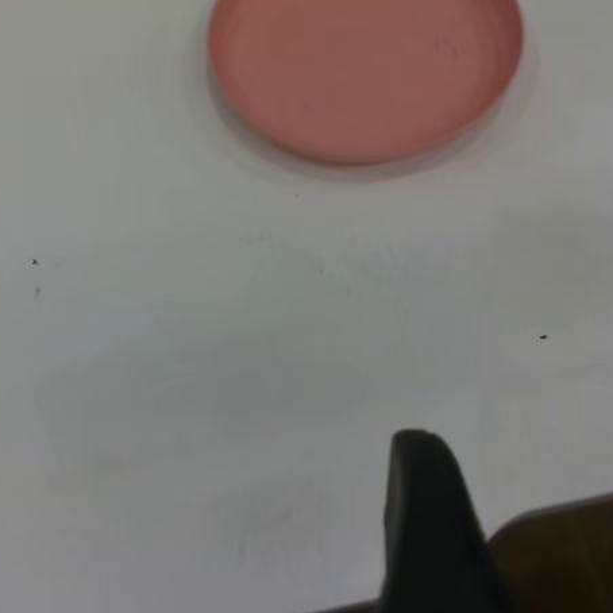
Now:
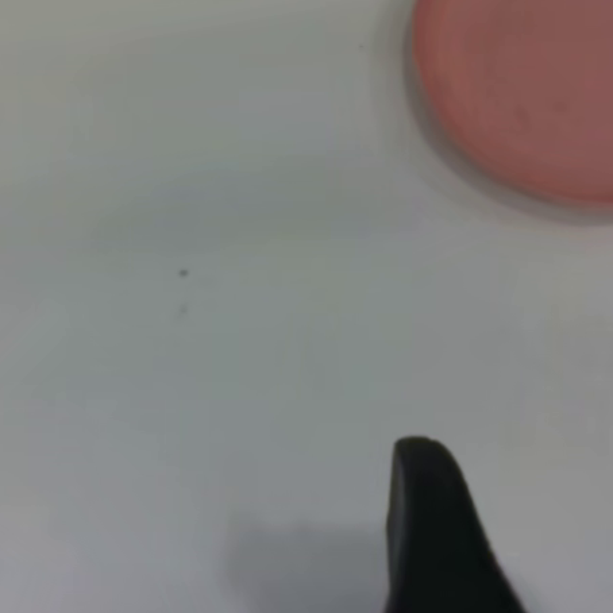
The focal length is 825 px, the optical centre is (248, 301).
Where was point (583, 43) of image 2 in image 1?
[344, 52]
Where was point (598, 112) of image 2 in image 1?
[362, 98]
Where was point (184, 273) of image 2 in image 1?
[32, 262]
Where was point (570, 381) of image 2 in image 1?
[370, 298]
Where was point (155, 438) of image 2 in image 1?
[16, 403]
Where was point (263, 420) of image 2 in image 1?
[115, 372]
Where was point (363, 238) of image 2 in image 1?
[188, 213]
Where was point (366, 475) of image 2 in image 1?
[211, 402]
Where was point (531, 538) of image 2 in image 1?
[356, 427]
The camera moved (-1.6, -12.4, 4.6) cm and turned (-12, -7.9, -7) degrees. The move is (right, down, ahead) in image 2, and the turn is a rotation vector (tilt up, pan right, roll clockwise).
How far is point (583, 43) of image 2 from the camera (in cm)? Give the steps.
Same point in image 1: (344, 52)
Lens distortion: small
Corrected for the turn = (344, 52) rotated by (12, 7.9, 7) degrees = (522, -140)
Parallax in y = -140 − 43 = -183 px
Pixels from centre = -140 − 301 = -441 px
Depth = (focal length × move down − pixels from centre × move ahead) ÷ parallax = (825 × (-12.4) − (-441) × 4.6) ÷ (-183) = (-10230 − (-2028.6)) ÷ (-183) = -8201.4 ÷ (-183) = 44.8 cm
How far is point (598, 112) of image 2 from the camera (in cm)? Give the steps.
Same point in image 1: (362, 98)
Lens distortion: small
Corrected for the turn = (362, 98) rotated by (12, 7.9, 7) degrees = (533, -83)
Parallax in y = -83 − 112 = -195 px
Pixels from centre = -83 − 301 = -384 px
Depth = (focal length × move down − pixels from centre × move ahead) ÷ parallax = (825 × (-12.4) − (-384) × 4.6) ÷ (-195) = (-10230 − (-1766.4)) ÷ (-195) = -8463.6 ÷ (-195) = 43.4 cm
